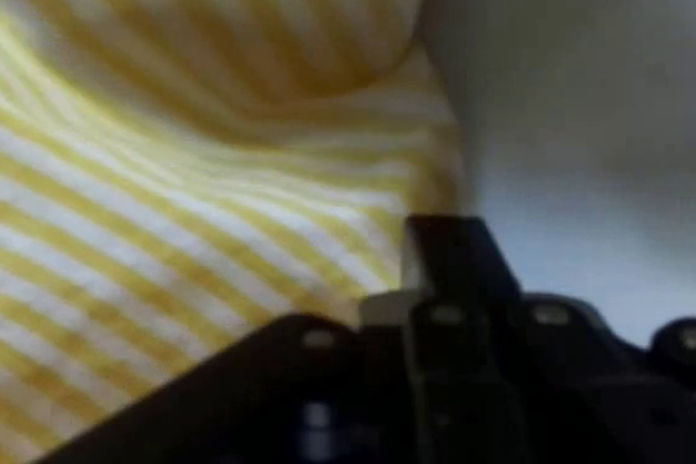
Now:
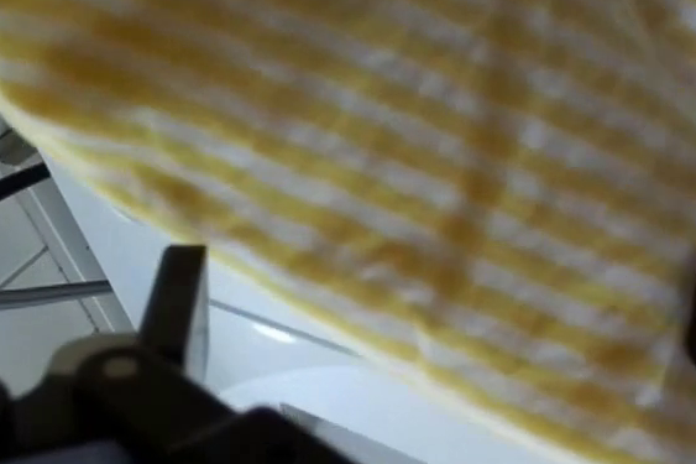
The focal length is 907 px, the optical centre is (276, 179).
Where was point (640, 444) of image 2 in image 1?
out of view
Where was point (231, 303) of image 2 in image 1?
out of view
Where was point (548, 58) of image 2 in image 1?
out of view
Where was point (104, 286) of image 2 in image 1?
out of view
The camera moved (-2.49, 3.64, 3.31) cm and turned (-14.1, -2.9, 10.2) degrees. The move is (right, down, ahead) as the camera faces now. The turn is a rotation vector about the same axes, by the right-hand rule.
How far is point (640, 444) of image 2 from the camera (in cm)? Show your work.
In image 1: out of view, so can't triangulate
Depth by eye ≈ 15.3 cm
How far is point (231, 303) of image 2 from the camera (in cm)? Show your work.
In image 1: out of view, so can't triangulate
Depth by eye ≈ 35.8 cm
